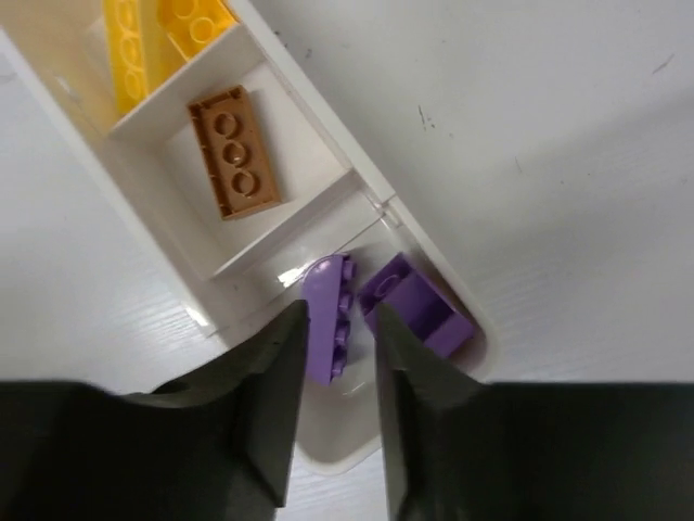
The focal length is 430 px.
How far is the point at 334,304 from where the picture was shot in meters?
0.20

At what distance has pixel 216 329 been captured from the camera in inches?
7.04

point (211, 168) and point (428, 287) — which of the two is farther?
point (211, 168)

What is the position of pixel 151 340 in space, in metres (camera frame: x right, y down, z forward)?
(-0.119, 0.048, 0.245)

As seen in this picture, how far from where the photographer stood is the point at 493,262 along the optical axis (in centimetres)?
22.4

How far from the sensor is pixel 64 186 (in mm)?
249

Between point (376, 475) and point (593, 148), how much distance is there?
21.0 centimetres

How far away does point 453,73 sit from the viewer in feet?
0.73

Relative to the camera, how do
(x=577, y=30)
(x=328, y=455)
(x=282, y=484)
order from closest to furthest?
(x=282, y=484) → (x=328, y=455) → (x=577, y=30)

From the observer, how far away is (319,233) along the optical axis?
0.23 m

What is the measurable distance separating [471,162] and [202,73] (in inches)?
5.63

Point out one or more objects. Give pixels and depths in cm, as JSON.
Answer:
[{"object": "squarer purple brick", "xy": [418, 309], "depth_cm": 17.9}, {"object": "slim purple brick", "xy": [326, 309], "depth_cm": 20.2}, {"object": "white tray", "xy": [175, 232], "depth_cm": 19.9}, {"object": "orange-brown brick", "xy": [233, 152], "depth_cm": 22.6}]

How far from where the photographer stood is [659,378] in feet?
0.71

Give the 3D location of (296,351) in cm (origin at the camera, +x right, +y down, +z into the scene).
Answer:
(-1.7, 2.6, 11.7)

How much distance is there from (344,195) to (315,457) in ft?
0.42

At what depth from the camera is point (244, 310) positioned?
0.21 meters

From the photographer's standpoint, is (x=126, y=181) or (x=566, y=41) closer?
(x=126, y=181)

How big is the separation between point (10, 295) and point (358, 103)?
0.24 meters
